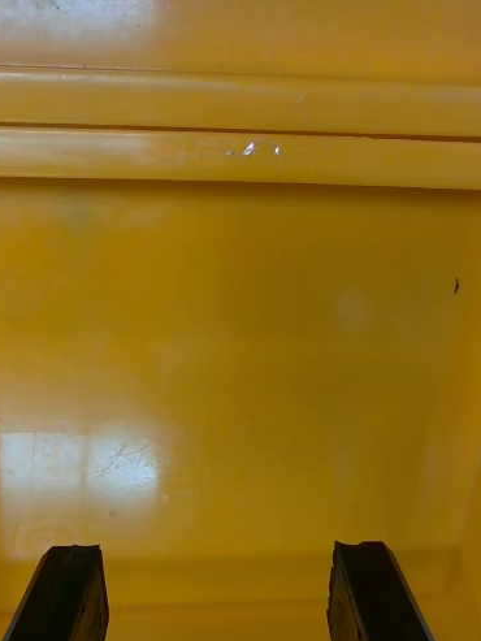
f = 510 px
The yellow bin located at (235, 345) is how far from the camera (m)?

Roughly 0.257 meters.

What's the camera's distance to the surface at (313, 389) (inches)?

Roughly 10.7 inches.

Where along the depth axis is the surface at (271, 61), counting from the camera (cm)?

Roughly 21.2 centimeters.

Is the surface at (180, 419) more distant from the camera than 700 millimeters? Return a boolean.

False

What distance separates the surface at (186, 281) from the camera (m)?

Roughly 0.242 meters.

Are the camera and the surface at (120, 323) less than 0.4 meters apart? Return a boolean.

True

